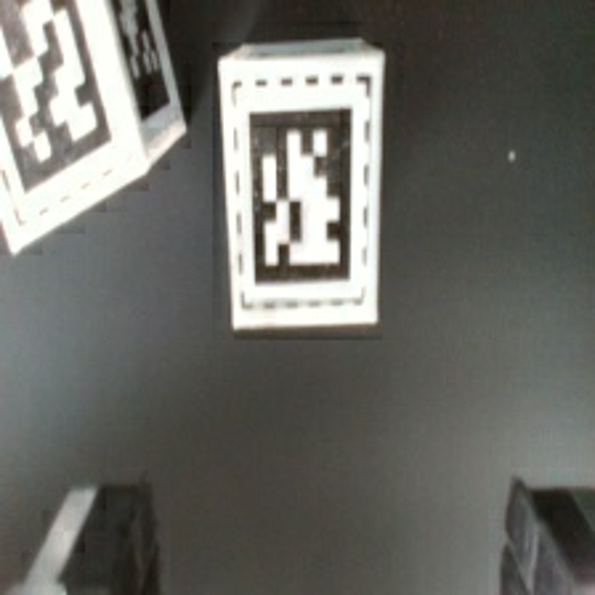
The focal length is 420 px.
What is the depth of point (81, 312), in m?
0.121
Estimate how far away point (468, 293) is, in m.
0.120
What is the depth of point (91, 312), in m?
0.121
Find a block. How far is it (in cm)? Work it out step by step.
Position in the image: (301, 123)
Edge pixels: (227, 185), (378, 185)
Apparent size = 378 − 227 = 151 px
Actual size ≈ 3.0 cm
Depth = focal length × actual size / apparent size = 420 × 3.0 / 151 = 8.3 cm
